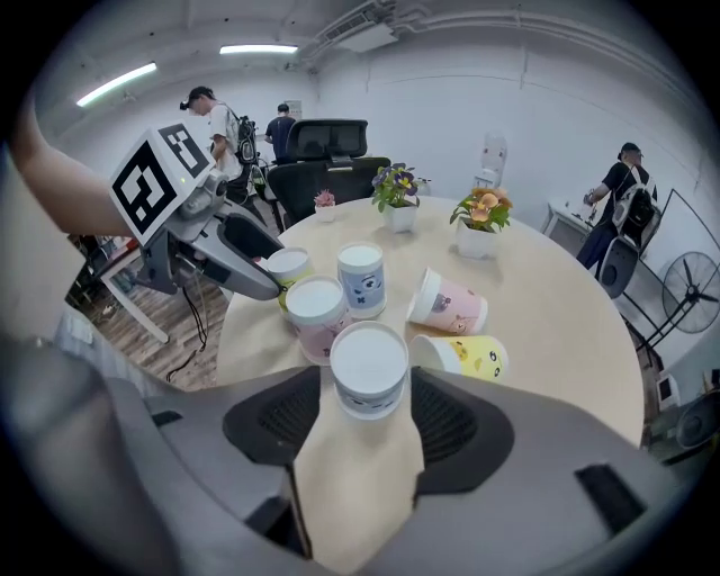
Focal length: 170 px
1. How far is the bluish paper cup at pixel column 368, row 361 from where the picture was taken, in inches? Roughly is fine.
4 inches
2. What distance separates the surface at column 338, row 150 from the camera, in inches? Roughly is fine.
22 inches
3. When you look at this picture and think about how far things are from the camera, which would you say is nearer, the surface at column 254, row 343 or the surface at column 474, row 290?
the surface at column 254, row 343
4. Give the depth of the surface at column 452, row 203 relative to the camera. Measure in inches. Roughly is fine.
24 inches
